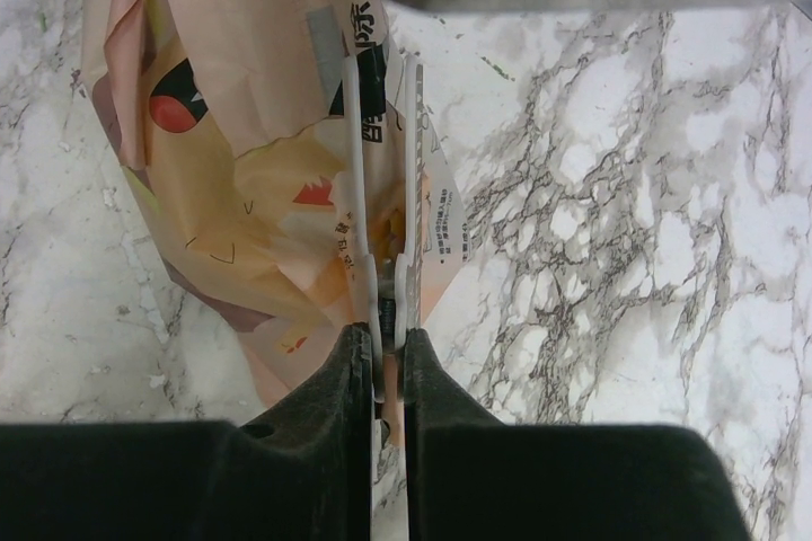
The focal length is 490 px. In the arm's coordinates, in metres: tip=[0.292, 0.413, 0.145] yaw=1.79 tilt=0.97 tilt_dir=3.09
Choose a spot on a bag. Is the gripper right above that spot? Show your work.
Bag: pixel (212, 78)
Going straight down, the gripper lands at: (316, 319)
Gap right in the picture ≈ -0.053 m
Gap up in the picture ≈ 0.087 m
Picture right, in the arm's axes = (cos(yaw), sin(yaw)) = (cos(1.79), sin(1.79)) = (-0.217, 0.976)
Picture up, in the arm's axes = (-sin(yaw), cos(yaw)) = (-0.976, -0.217)
Move = gap right × picture right + gap up × picture up = -0.053 × (-0.217, 0.976) + 0.087 × (-0.976, -0.217) = (-0.073, -0.071) m
Goal = tip + move = (0.292, 0.413) + (-0.073, -0.071) = (0.219, 0.342) m
Distance to move = √((-0.073)² + (-0.071)²) = 0.102 m
Lined up (within 0.02 m)? 0.102 ≥ 0.02, so no
